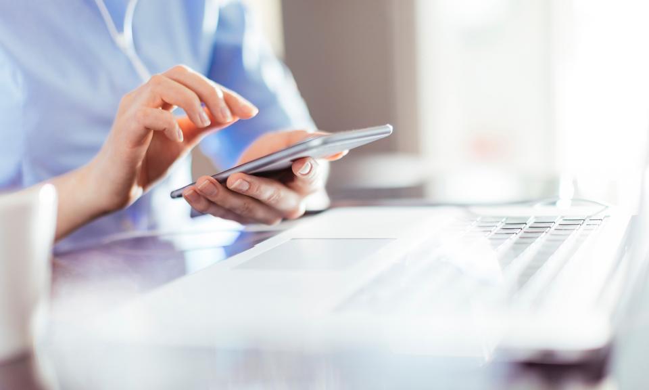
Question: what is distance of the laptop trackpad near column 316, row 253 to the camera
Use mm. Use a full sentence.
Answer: The distance between the lens and the laptop trackpad near column 316, row 253 is 612 mm.

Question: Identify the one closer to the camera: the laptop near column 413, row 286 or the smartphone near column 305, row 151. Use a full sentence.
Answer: Looking at the laptop near column 413, row 286 and the smartphone near column 305, row 151, what sits nearer the lens is the laptop.

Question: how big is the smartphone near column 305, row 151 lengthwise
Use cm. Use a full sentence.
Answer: At its longest, the smartphone near column 305, row 151 measures roughly 14.5 cm.

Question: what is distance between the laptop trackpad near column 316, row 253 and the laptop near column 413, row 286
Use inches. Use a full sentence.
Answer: The segment joining the laptop trackpad near column 316, row 253 and the laptop near column 413, row 286 has a length of 4.4 in.

